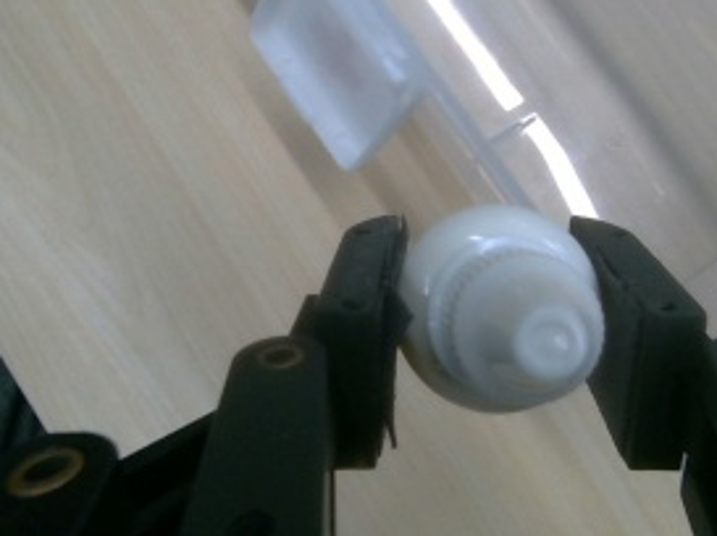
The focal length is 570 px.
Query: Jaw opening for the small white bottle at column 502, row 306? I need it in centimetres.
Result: About 2.8 centimetres.
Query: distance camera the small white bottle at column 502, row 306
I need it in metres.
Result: About 0.073 metres from the camera.
